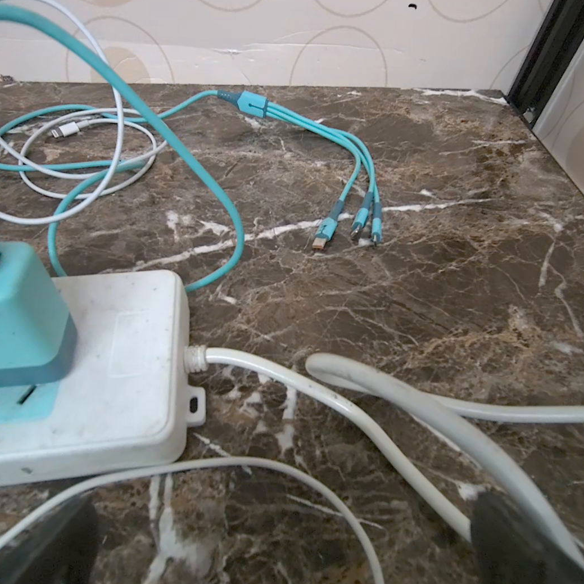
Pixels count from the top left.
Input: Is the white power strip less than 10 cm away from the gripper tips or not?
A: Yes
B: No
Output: A
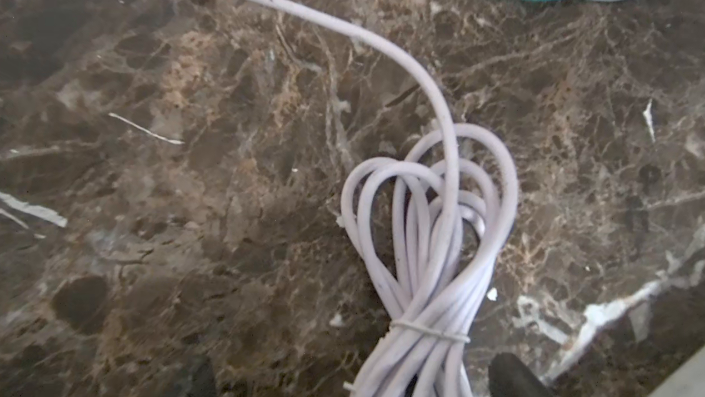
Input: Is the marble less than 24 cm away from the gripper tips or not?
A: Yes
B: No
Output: A
